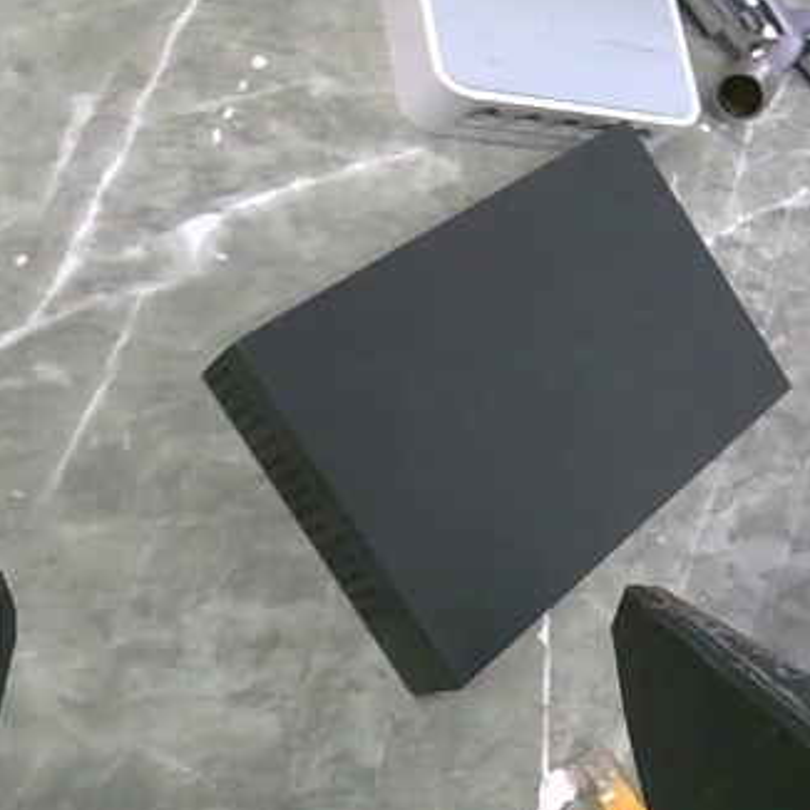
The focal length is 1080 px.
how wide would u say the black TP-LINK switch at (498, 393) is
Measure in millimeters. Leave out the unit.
98
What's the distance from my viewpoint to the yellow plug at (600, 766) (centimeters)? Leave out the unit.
30.0
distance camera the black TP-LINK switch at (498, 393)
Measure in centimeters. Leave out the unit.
28.3
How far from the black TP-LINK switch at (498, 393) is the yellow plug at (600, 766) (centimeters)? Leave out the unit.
10.9
